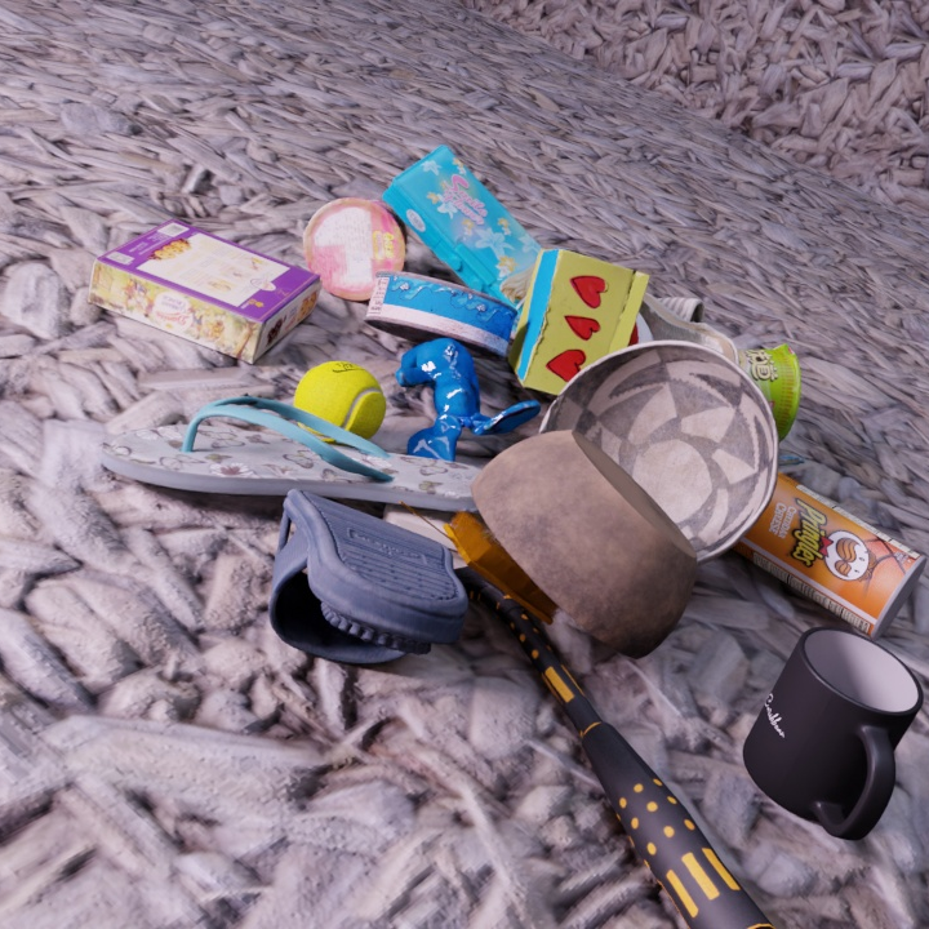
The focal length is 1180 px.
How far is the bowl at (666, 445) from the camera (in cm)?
89.7
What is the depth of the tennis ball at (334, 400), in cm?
87.6
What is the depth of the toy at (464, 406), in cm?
96.7
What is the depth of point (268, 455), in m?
0.780
